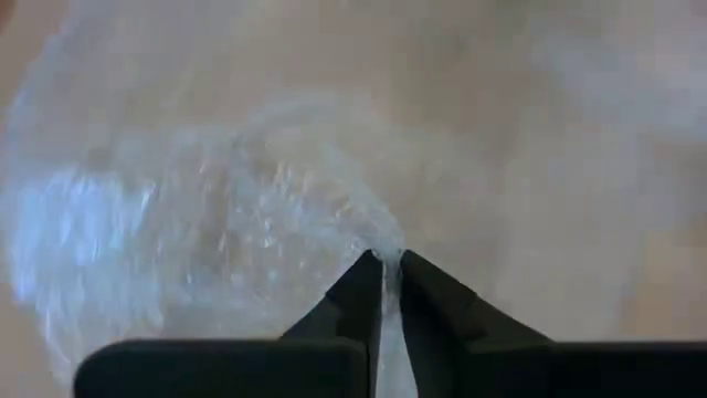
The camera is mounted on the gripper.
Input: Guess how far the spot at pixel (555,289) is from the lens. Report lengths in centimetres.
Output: roughly 19.1cm
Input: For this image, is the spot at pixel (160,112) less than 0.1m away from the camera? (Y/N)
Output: N
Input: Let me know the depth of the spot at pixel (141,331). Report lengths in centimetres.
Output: roughly 14.3cm
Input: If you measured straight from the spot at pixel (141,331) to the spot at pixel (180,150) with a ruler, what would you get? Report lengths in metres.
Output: roughly 0.079m
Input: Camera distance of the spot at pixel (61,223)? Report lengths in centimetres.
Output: roughly 14.6cm
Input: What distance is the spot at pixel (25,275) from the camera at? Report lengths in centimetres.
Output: roughly 13.7cm
